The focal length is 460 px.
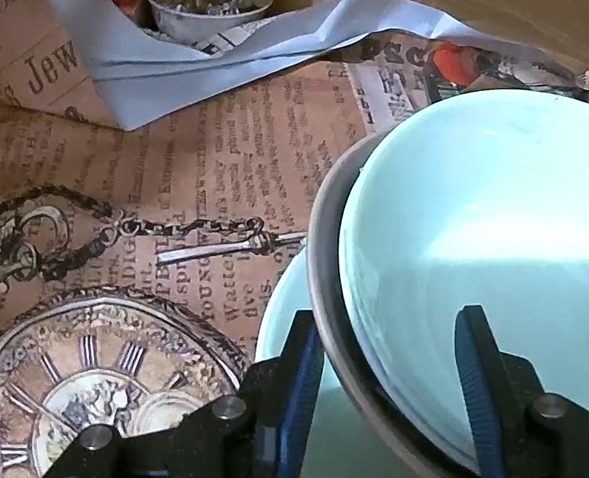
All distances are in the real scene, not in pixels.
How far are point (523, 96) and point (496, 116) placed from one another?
15mm

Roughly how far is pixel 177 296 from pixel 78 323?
0.156 feet

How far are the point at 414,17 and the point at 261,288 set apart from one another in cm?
34.0

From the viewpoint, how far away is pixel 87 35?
0.264m

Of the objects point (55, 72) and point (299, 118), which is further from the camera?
point (299, 118)

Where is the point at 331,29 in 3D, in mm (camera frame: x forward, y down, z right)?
(359, -179, 26)

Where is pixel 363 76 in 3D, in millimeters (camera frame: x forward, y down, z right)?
(355, -134, 54)

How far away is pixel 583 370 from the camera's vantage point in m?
0.137

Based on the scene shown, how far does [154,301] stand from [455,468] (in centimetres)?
14.6

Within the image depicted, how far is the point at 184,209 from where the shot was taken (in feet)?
0.761

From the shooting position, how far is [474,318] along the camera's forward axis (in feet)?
0.346

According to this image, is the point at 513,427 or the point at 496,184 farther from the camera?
the point at 496,184

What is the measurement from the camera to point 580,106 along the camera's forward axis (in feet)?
0.484

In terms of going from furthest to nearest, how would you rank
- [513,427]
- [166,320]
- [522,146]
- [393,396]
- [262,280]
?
[262,280] > [166,320] > [522,146] > [393,396] > [513,427]

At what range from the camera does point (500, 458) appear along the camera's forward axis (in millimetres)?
65

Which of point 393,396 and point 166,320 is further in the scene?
point 166,320

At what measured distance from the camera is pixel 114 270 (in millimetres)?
200

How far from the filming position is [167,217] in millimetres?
226

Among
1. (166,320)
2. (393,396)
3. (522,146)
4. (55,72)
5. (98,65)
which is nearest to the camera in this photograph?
(393,396)

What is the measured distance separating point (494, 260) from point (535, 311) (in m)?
0.026

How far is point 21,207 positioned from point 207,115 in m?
0.135

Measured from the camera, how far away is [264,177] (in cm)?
26.3

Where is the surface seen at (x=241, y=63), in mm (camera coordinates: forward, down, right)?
(316, -127, -43)
